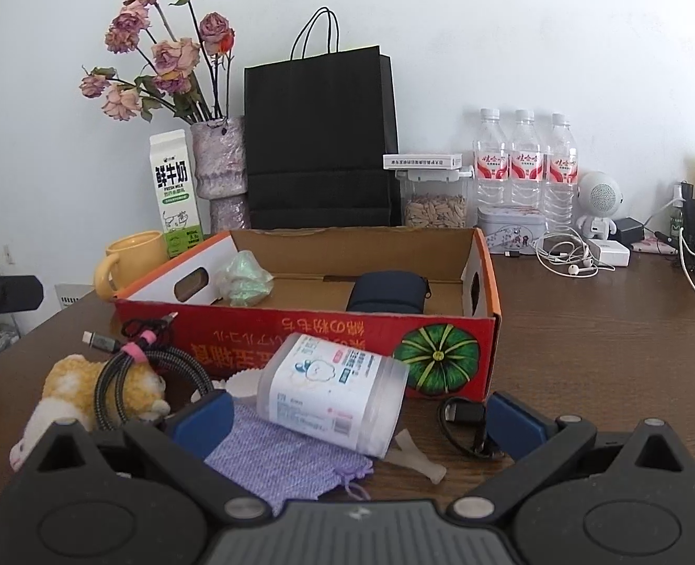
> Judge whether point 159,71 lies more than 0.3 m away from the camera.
Yes.
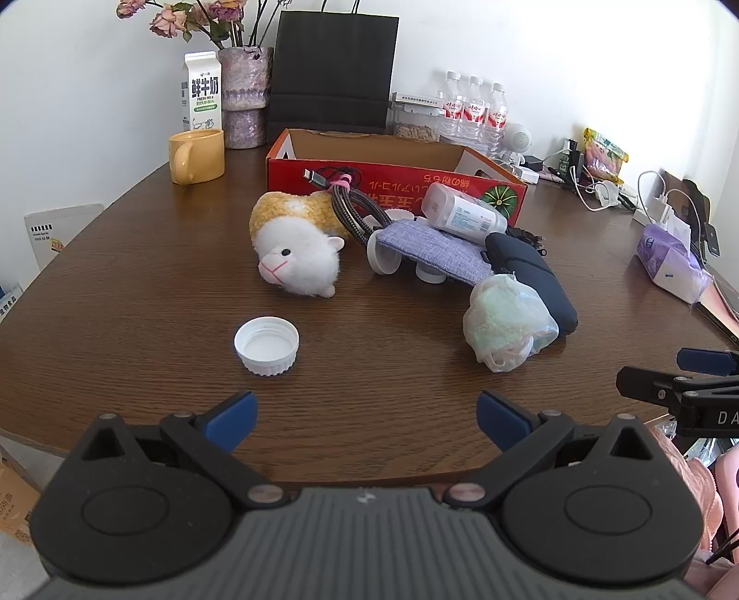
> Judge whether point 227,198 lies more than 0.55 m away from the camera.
No.
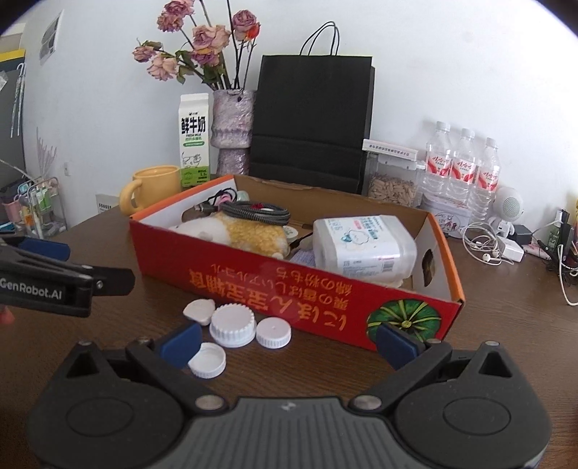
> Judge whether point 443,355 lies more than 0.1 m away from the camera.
No.
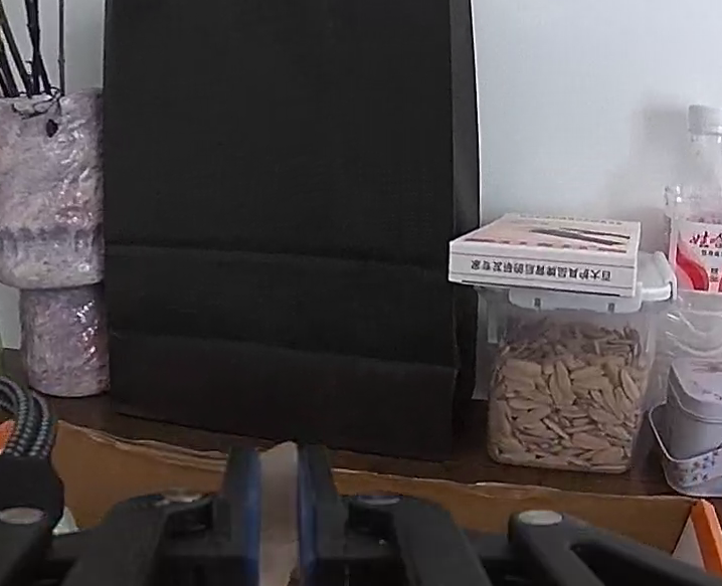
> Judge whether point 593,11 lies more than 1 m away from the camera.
No.
